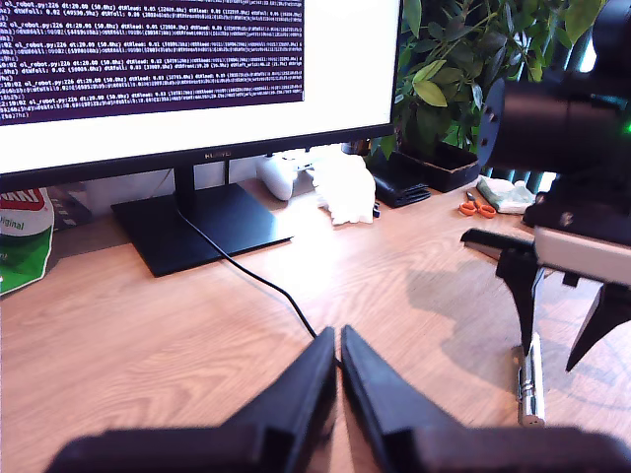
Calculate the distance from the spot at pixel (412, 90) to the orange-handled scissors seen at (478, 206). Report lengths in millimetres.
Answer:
Close to 215 mm.
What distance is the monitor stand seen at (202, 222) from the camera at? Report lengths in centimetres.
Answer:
59.4 cm or so.
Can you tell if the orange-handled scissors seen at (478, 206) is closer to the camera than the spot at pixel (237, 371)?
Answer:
No.
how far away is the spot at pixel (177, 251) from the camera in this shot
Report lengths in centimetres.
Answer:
The camera is 52.9 cm from the spot at pixel (177, 251).
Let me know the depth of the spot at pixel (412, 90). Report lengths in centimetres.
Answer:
It's 71.8 cm away.
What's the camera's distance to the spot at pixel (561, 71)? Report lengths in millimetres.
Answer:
About 304 mm from the camera.
